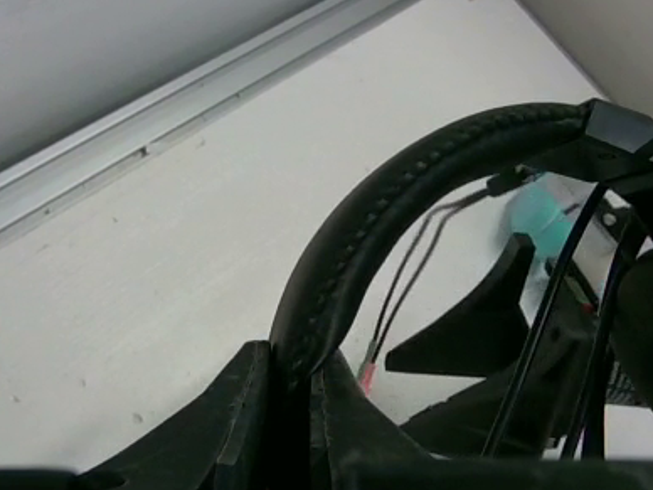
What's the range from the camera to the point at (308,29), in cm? 68 centimeters
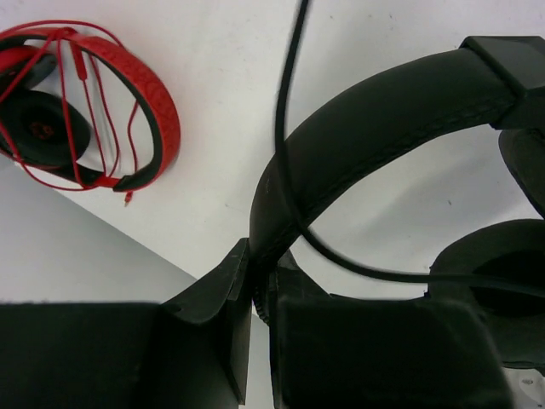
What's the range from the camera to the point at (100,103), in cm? 37 centimeters
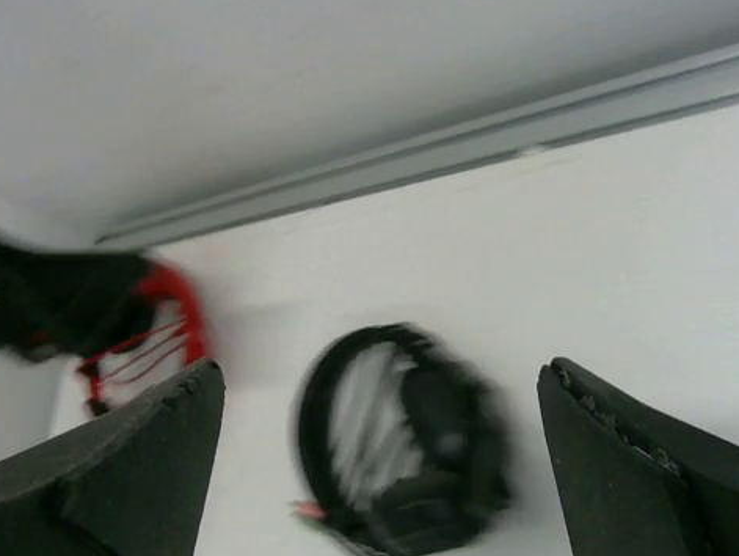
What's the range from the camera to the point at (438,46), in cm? 48 centimeters
